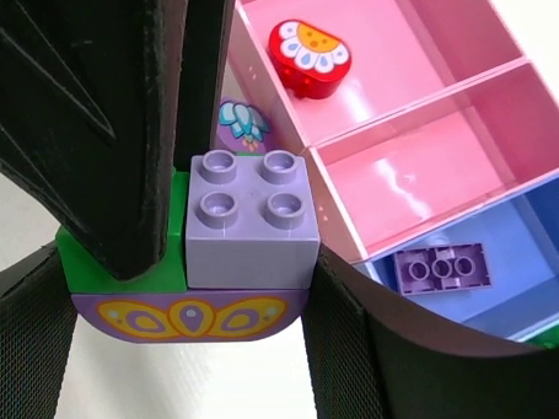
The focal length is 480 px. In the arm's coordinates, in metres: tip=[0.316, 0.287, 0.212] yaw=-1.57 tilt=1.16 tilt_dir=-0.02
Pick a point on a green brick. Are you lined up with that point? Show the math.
Green brick: at (89, 278)
Where the gripper would land if lowered straight down: (190, 243)
Offset right in the image: about -0.025 m
Offset up in the image: about -0.013 m
Image right, in the arm's axes = (cos(yaw), sin(yaw)) = (cos(-1.57), sin(-1.57)) = (0.001, -1.000)
Image up, in the arm's axes = (-sin(yaw), cos(yaw)) = (1.000, 0.001)
Move = offset right * image right + offset up * image up = -0.025 * (0.001, -1.000) + (-0.013) * (1.000, 0.001) = (-0.013, 0.025) m
Goal = tip + move = (0.316, 0.287) + (-0.013, 0.025) = (0.303, 0.312) m
Distance to move = sqrt((-0.013)^2 + 0.025^2) = 0.028 m
Lined up (within 0.02 m)? 0.028 >= 0.02, so no
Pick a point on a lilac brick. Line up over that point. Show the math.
Lilac brick: at (252, 231)
Where the gripper would land if lowered straight down: (190, 243)
Offset right in the image: about 0.015 m
Offset up in the image: about -0.003 m
Image right, in the arm's axes = (cos(yaw), sin(yaw)) = (cos(-1.57), sin(-1.57)) = (0.001, -1.000)
Image up, in the arm's axes = (-sin(yaw), cos(yaw)) = (1.000, 0.001)
Move = offset right * image right + offset up * image up = 0.015 * (0.001, -1.000) + (-0.003) * (1.000, 0.001) = (-0.003, -0.015) m
Goal = tip + move = (0.316, 0.287) + (-0.003, -0.015) = (0.313, 0.272) m
Distance to move = sqrt((-0.003)^2 + (-0.015)^2) = 0.015 m
Already lined up (within 0.02 m)? 0.015 < 0.02, so yes
